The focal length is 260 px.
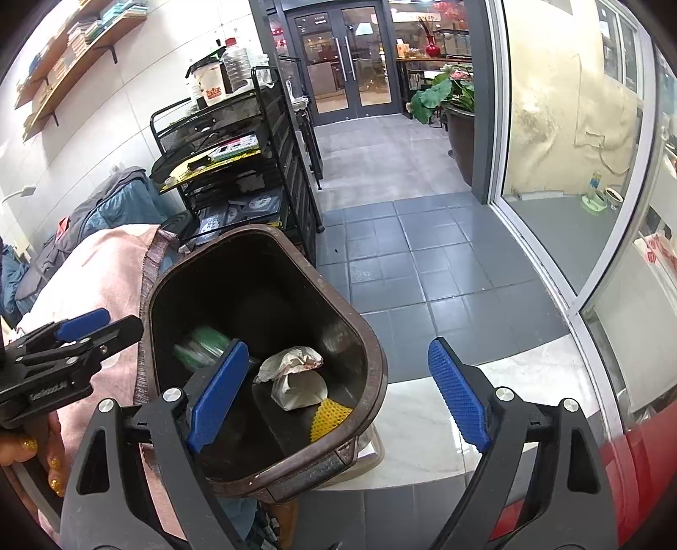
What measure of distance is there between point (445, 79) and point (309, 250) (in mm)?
1566

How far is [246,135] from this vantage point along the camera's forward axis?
0.570 meters

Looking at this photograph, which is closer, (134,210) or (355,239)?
(134,210)

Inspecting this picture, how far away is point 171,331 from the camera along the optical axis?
29.0 centimetres

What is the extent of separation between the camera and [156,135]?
0.540m

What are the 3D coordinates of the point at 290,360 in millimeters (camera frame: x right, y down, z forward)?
(-84, 147, 422)

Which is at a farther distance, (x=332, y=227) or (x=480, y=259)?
(x=332, y=227)

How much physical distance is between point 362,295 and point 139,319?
96.2 centimetres

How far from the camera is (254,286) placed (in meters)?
0.391

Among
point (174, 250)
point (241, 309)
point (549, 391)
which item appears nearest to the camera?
point (241, 309)

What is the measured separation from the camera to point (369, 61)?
2995mm

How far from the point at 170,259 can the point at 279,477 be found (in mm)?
492

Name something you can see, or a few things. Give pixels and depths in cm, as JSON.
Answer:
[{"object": "bin", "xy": [377, 360], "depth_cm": 18.1}, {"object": "grey tiled floor", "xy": [402, 237], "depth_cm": 127.9}, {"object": "pale marble ledge", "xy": [423, 423], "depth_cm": 65.1}]

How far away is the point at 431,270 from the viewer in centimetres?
108.1

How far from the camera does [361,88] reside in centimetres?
333.1

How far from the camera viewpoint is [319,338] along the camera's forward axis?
0.434 m

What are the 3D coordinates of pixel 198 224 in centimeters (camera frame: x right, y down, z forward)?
(-47.4, -16.6, 77.6)

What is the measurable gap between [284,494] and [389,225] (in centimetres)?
134.6
